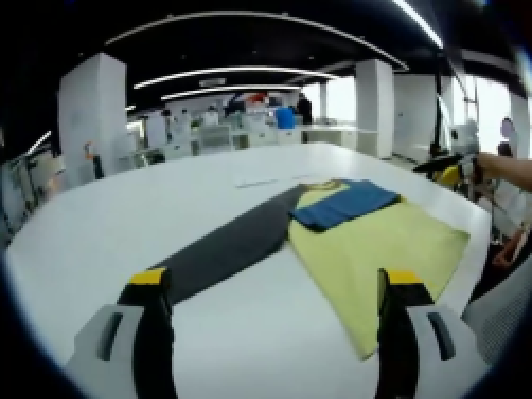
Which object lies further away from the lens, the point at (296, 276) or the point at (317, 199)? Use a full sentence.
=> Between the point at (296, 276) and the point at (317, 199), the object deeper in the scene is the point at (317, 199).
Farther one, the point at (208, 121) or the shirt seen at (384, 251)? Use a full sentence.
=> Given the point at (208, 121) and the shirt seen at (384, 251), the farther one from the lens is the point at (208, 121).
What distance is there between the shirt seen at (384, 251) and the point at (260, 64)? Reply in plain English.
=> Straight-line distance, the shirt seen at (384, 251) to the point at (260, 64): 18.5ft.
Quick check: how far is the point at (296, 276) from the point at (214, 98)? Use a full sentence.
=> A string stretched from the point at (296, 276) to the point at (214, 98) would measure 23.9ft.
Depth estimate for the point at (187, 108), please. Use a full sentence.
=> The scene depth at the point at (187, 108) is 19.2ft.
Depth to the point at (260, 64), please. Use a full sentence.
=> Measured from the camera, the point at (260, 64) is 13.6ft away.
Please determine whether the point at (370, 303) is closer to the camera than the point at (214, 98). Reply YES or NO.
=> YES
